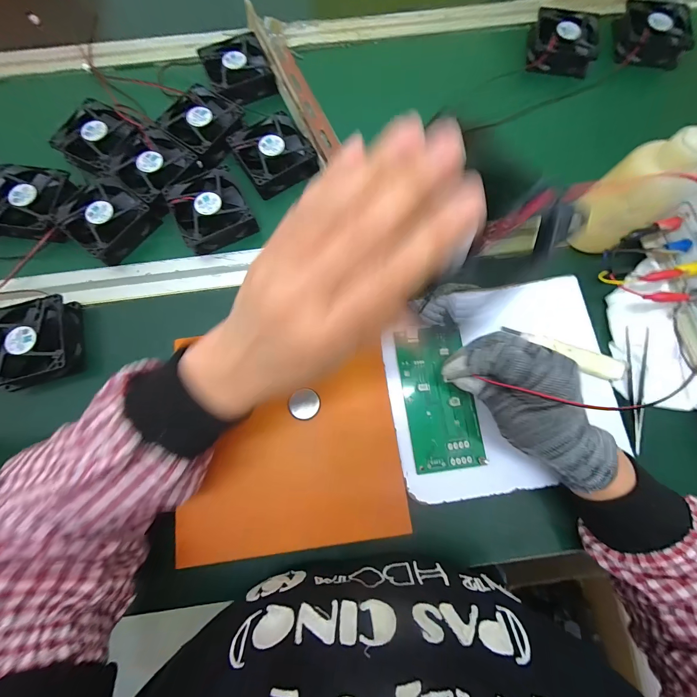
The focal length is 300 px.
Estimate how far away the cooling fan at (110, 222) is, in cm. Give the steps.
Opposite edges: (75, 193), (140, 245)
Actual size across the line of sight ≈ 9.5 cm
Size in the image = √((140 - 75)² + (245 - 193)²) = 83 px
Distance from the camera = focal length × actual size / size in the image = 300 × 9.5 / 83 = 34.3 cm
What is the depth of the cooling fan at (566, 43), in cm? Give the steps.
Opposite edges: (526, 43), (598, 43)
Actual size across the line of sight ≈ 9.6 cm
Size in the image = 598 - 526 = 72 px
Distance from the camera = focal length × actual size / size in the image = 300 × 9.6 / 72 = 40.0 cm
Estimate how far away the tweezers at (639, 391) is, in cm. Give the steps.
Opposite edges: (647, 327), (638, 456)
Actual size across the line of sight ≈ 12.4 cm
Size in the image = √((647 - 638)² + (456 - 327)²) = 129 px
Distance from the camera = focal length × actual size / size in the image = 300 × 12.4 / 129 = 28.8 cm
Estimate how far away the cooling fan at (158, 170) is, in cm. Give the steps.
Opposite edges: (131, 125), (193, 175)
Actual size across the line of sight ≈ 9.3 cm
Size in the image = √((193 - 131)² + (175 - 125)²) = 80 px
Distance from the camera = focal length × actual size / size in the image = 300 × 9.3 / 80 = 34.9 cm
